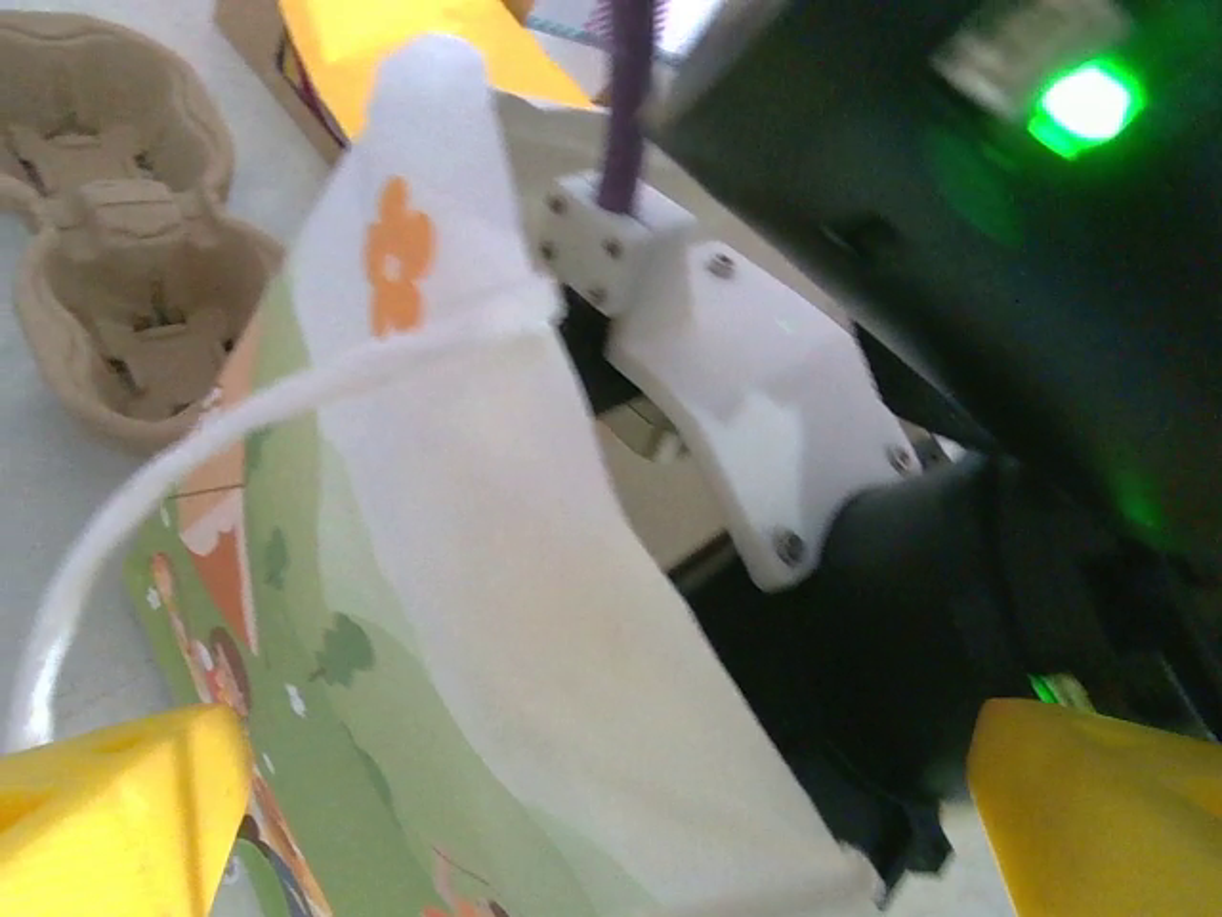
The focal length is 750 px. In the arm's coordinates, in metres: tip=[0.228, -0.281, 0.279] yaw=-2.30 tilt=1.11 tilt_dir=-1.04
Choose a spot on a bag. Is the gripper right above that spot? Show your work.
Bag: pixel (499, 725)
Where the gripper would land: (606, 744)
Error right in the image ≈ -0.005 m
Error up in the image ≈ 0.007 m
Image right, in the arm's axes = (cos(yaw), sin(yaw)) = (cos(-2.30), sin(-2.30)) = (-0.666, -0.746)
Image up, in the arm's axes = (-sin(yaw), cos(yaw)) = (0.746, -0.666)
Move = error right · image right + error up · image up = -0.005 · (-0.666, -0.746) + 0.007 · (0.746, -0.666) = (0.009, -0.001) m
Target = tip + move = (0.228, -0.281) + (0.009, -0.001) = (0.237, -0.282) m
Length of the move = √(0.009² + (-0.001)²) = 0.009 m
Lined up (within 0.02 m)? 0.009 < 0.02, so yes
